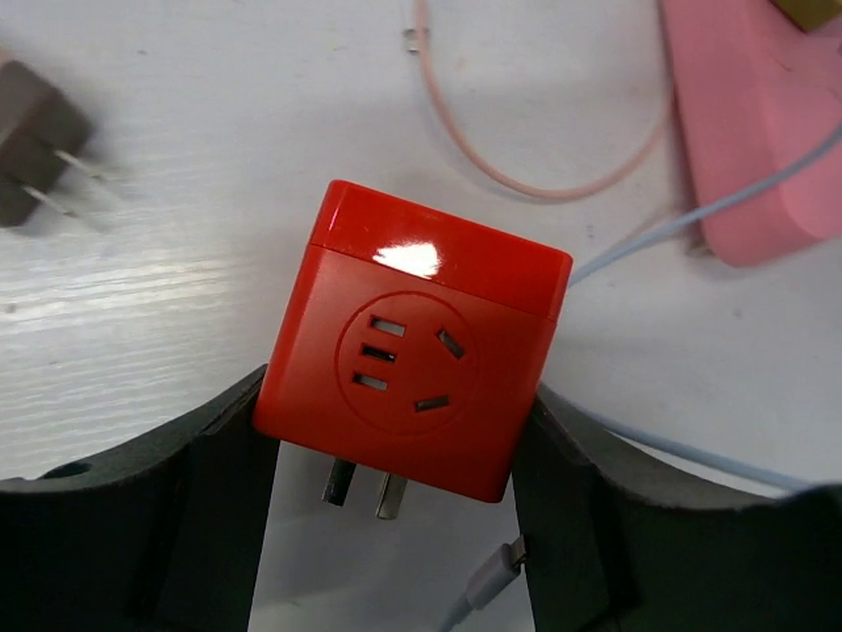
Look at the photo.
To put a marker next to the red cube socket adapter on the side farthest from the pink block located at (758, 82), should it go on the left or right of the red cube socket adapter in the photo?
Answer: left
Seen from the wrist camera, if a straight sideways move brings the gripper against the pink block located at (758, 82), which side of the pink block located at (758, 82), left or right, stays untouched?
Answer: right
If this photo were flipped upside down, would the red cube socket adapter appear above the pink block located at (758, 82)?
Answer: yes
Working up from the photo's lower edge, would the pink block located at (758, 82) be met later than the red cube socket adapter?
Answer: yes
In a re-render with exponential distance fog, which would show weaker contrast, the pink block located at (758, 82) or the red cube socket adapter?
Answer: the pink block
